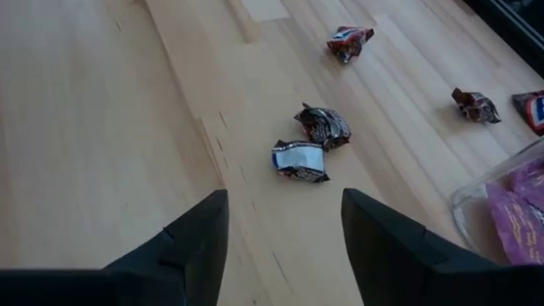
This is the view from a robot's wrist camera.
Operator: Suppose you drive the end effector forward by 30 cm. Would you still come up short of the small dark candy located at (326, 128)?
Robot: No
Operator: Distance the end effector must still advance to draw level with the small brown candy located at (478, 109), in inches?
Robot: 6.8 in
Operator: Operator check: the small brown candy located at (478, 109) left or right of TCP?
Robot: Right
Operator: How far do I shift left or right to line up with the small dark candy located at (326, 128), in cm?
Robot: Right 4.7 cm
